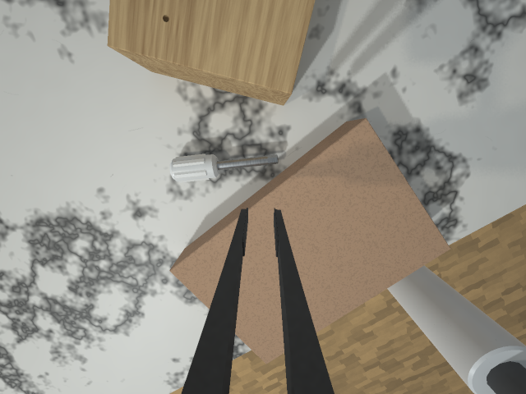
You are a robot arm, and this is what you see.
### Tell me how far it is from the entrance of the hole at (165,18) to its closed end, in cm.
0.4 cm

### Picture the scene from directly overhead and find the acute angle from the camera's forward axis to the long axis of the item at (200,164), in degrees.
85 degrees

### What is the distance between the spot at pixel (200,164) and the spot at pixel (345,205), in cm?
13.8 cm

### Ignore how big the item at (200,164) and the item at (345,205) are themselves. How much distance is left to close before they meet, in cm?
1.1 cm

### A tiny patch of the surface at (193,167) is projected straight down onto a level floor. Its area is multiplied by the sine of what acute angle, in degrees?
84 degrees

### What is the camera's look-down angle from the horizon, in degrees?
75 degrees

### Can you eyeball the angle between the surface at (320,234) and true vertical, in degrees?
90 degrees

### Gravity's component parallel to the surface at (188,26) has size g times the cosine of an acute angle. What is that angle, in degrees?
90 degrees

